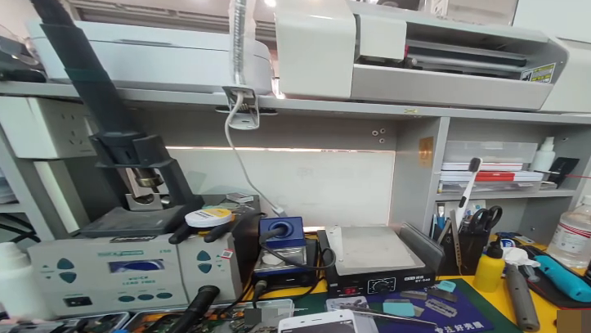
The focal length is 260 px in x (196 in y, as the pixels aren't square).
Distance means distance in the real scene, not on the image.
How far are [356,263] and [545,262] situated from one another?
323 millimetres

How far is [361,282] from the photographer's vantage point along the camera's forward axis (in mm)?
319

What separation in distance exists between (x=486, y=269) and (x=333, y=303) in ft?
0.766

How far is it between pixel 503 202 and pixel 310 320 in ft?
1.803

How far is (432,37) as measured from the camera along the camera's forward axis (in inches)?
18.84

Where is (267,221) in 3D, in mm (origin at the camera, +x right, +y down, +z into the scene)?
(-44, 120, 441)

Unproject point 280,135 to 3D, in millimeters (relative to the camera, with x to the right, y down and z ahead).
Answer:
(-22, -78, 572)

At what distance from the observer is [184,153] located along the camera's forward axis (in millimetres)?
575

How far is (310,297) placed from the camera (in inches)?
13.63

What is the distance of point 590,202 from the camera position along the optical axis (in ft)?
1.076

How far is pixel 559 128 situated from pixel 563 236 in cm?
27.9

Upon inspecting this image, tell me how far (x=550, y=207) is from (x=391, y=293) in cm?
44.5

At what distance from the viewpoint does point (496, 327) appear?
0.754 ft

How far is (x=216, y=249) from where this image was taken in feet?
1.073

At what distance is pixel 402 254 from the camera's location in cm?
35.7

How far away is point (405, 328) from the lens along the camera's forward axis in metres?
0.251

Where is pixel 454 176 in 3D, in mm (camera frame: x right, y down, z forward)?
(253, 18, 376)
